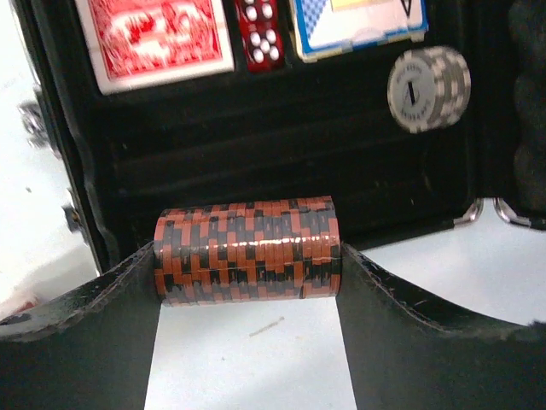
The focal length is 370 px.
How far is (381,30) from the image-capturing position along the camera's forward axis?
0.18 metres

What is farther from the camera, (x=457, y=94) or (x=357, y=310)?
(x=457, y=94)

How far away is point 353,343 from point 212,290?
2.08 inches

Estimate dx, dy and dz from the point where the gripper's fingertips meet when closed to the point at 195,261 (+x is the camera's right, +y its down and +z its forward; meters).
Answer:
(-0.018, 0.002, -0.018)

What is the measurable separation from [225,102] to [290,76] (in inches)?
1.37

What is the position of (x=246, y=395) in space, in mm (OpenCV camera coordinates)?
(-19, 131, 251)

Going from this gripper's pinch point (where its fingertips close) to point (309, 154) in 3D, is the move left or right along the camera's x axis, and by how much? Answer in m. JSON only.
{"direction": "right", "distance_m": 0.029}

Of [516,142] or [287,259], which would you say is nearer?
[287,259]

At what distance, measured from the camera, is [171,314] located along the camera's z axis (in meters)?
0.23

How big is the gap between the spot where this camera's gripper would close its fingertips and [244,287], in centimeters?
1.8

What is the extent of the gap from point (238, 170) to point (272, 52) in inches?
2.33

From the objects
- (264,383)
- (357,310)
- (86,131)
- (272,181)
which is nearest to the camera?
(357,310)

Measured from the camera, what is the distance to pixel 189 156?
18.2cm

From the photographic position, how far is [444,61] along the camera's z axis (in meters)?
0.18

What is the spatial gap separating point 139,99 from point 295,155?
0.08 m

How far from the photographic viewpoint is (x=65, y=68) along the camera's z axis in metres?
0.15

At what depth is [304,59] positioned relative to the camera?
0.18 metres

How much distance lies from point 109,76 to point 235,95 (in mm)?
60

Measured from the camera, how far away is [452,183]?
0.663ft

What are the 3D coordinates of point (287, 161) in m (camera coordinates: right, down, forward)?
(0.007, -0.022, 0.190)

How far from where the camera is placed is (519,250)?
10.21 inches

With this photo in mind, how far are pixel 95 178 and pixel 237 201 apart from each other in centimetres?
6.8

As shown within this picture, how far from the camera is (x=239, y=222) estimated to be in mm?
137

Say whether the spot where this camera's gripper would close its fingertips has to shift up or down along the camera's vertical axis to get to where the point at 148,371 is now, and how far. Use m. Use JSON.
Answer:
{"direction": "down", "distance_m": 0.036}

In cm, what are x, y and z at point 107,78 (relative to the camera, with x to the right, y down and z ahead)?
(-7.7, -5.9, 16.6)

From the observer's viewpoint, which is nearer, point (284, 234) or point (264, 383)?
point (284, 234)

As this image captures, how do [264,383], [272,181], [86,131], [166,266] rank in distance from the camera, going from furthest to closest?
[264,383], [272,181], [86,131], [166,266]
